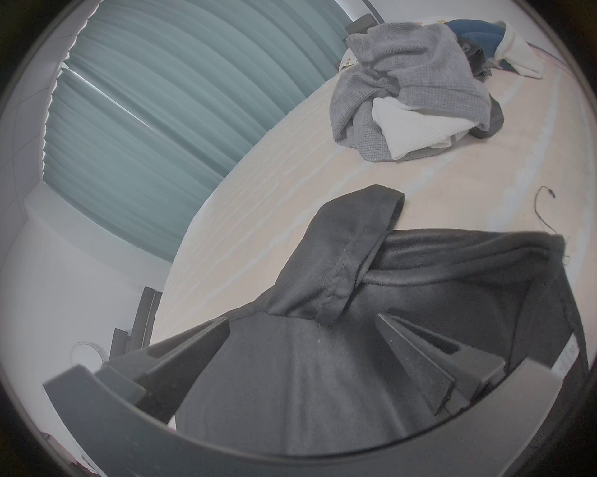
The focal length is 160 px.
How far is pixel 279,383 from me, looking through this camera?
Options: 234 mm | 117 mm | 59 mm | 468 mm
117 mm
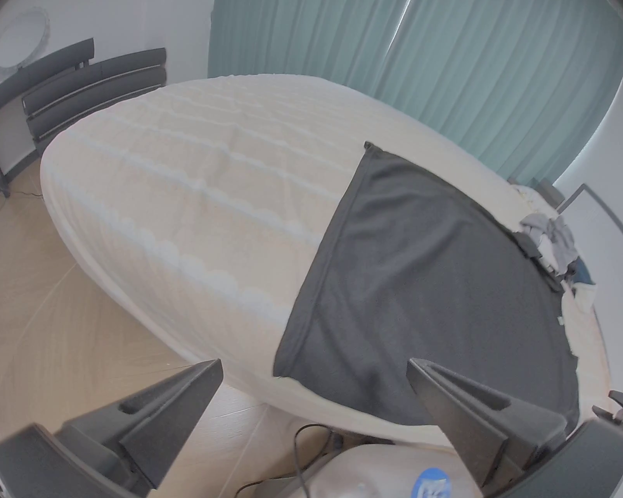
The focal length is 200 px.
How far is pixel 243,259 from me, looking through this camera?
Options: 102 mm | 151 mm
151 mm
